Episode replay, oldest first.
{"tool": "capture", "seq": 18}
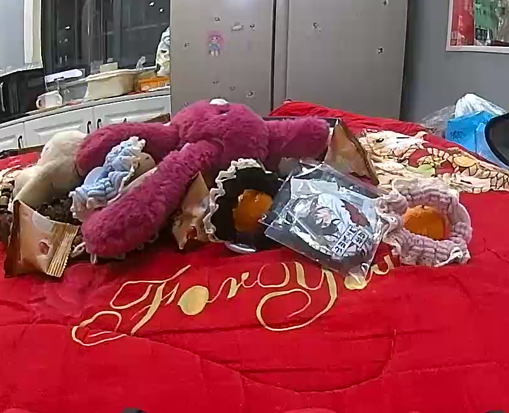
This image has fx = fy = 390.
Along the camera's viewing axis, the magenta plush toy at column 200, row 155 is 0.267 m out.
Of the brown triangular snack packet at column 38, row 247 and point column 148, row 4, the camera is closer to the brown triangular snack packet at column 38, row 247.
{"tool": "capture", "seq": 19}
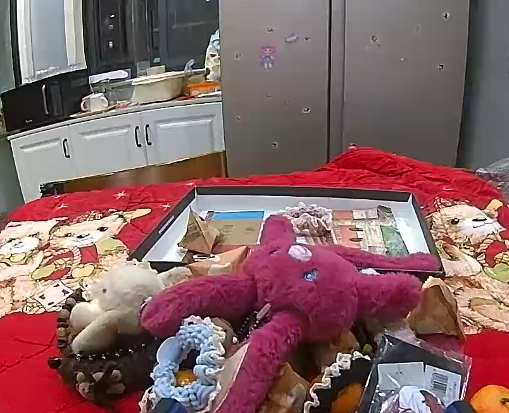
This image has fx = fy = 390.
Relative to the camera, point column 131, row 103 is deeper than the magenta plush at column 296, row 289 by 1.675 m.
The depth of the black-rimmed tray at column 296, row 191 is 0.528 m.
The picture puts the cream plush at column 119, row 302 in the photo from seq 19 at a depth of 0.265 m.
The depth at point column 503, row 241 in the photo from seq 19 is 0.398 m.
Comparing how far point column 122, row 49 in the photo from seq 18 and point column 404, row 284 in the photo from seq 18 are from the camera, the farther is point column 122, row 49 in the photo from seq 18.
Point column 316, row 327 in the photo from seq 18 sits 0.168 m from the camera.
